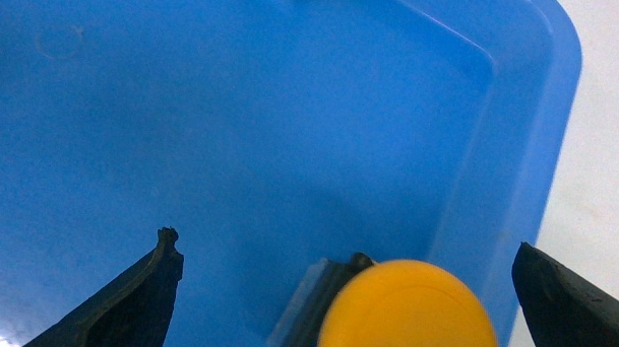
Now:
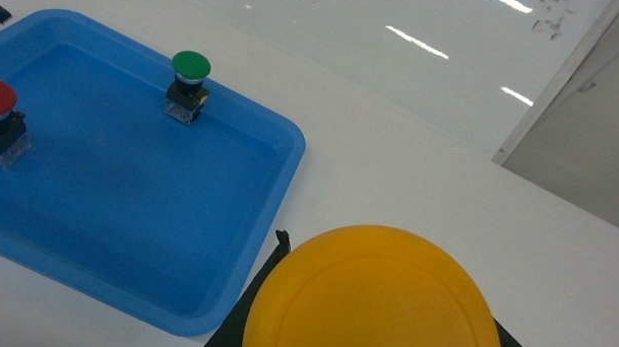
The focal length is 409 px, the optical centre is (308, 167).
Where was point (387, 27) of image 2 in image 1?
out of view
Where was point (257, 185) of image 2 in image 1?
[452, 149]
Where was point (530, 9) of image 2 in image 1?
out of view
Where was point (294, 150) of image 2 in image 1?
[556, 67]
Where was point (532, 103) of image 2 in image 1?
out of view
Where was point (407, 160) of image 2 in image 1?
out of view
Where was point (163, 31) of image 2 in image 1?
out of view
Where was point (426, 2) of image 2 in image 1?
out of view
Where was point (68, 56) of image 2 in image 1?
out of view
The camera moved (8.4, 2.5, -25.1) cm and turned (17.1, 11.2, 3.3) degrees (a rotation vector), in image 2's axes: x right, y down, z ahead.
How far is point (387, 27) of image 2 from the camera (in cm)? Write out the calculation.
In image 1: out of view, so can't triangulate
Depth ~ 58.0 cm
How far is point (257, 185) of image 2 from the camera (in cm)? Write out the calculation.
In image 1: (452, 149)
Lens distortion: small
With the camera's turn undone = (452, 149) rotated by (-17.1, -11.2, -3.3) degrees = (371, 266)
Disparity in x = 371 - 257 = 114 px
Pixels from centre = 371 - 308 = 63 px
Depth = (focal length * move right - pixels from centre * move ahead) / disparity = (409 * 8.4 - 63 * (-25.1)) / 114 = (3435.6 - (-1581.3)) / 114 = 5016.9 / 114 = 44.0 cm
